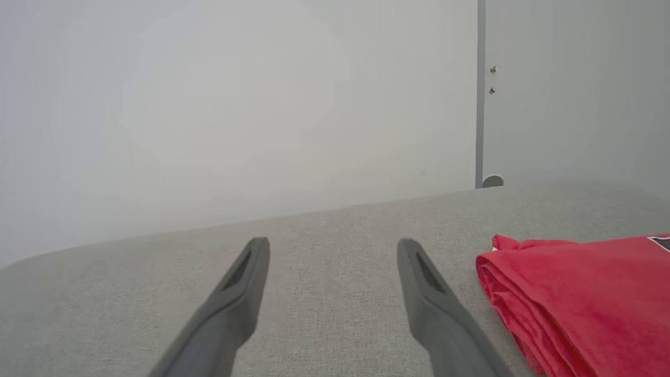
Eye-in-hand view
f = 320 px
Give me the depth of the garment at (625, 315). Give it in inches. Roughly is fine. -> 7 in
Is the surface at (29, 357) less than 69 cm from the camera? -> yes
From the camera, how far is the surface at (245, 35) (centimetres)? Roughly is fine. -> 58 cm
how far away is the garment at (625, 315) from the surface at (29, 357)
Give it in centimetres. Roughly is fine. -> 52 cm
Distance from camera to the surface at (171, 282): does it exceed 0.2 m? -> yes
